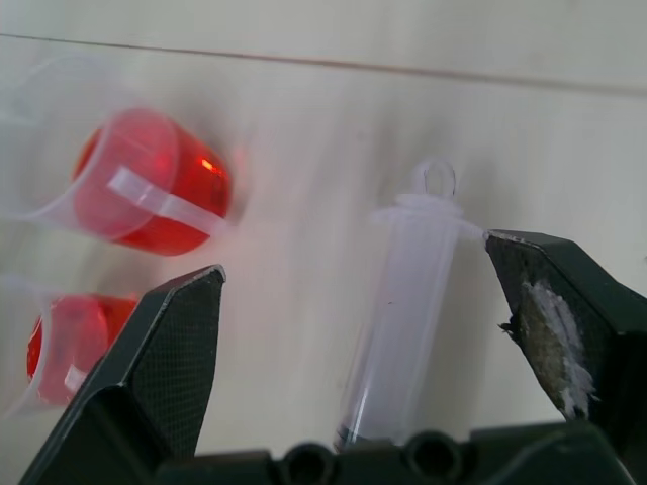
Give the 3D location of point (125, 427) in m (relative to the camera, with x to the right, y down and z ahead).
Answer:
(-0.030, 0.029, 0.061)

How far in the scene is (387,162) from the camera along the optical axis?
0.206 m

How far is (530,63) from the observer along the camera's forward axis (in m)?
0.201

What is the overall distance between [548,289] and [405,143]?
14.6 cm

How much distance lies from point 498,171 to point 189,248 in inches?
6.65

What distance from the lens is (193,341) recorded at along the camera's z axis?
0.262ft

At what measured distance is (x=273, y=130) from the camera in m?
0.237

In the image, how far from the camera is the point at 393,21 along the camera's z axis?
0.229 m

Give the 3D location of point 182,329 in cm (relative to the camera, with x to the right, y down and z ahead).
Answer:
(-2.6, 1.7, 7.6)

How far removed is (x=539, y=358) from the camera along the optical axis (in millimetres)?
78

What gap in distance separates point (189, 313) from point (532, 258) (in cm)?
6.9

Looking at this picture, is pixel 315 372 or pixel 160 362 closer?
pixel 160 362

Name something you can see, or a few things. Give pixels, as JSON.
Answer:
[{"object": "syringe barrel", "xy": [403, 312]}]

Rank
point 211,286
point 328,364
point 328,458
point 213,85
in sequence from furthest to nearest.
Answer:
point 213,85 → point 328,364 → point 211,286 → point 328,458

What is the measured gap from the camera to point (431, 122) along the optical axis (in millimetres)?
206

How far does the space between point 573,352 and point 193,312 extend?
71mm

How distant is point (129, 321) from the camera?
0.071 m
